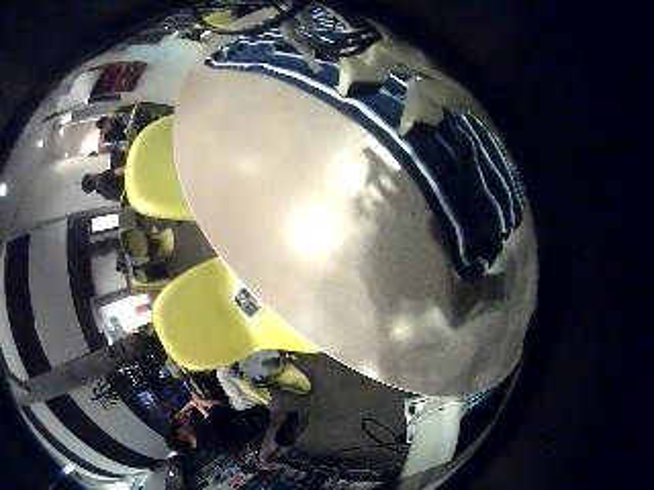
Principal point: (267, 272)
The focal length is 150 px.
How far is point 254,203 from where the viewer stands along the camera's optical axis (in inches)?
5.67

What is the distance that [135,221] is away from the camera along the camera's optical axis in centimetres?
351.4

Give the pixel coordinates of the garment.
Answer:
(440, 143)

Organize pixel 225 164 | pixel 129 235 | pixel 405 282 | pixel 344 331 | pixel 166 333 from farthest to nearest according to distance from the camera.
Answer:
pixel 129 235
pixel 166 333
pixel 225 164
pixel 344 331
pixel 405 282

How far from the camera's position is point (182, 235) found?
79.34 inches

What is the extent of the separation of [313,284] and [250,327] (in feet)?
2.224

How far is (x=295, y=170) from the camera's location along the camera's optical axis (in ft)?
0.359

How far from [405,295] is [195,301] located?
2.285 ft

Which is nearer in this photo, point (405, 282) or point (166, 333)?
point (405, 282)

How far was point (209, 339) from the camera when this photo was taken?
0.623m

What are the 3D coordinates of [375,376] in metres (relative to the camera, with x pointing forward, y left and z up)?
(0.105, -0.102, -0.099)

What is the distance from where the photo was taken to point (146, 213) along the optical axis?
338mm

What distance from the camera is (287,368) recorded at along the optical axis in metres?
1.212

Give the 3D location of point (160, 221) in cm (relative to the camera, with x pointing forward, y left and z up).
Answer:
(252.7, 205.9, 98.2)

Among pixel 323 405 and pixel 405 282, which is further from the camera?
pixel 323 405

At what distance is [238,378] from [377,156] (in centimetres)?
135.2

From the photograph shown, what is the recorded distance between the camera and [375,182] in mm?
78

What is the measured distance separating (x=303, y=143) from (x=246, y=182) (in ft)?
0.225
